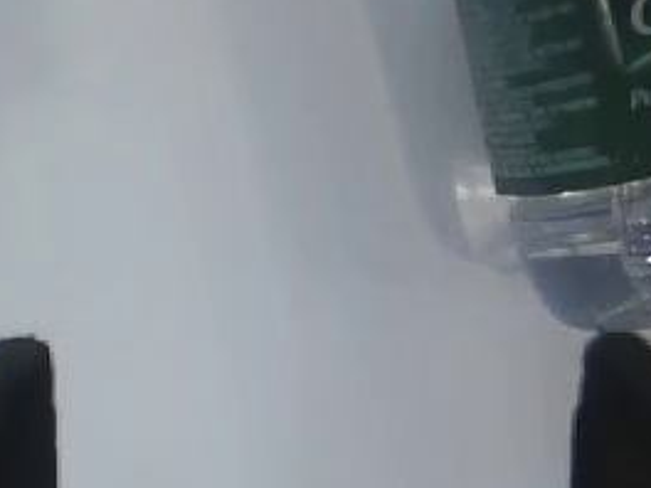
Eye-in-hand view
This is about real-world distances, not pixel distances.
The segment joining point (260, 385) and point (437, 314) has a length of 4 cm.
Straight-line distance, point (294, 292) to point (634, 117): 10 cm.
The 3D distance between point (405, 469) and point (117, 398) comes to 7 cm.
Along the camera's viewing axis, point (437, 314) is 29 cm out.
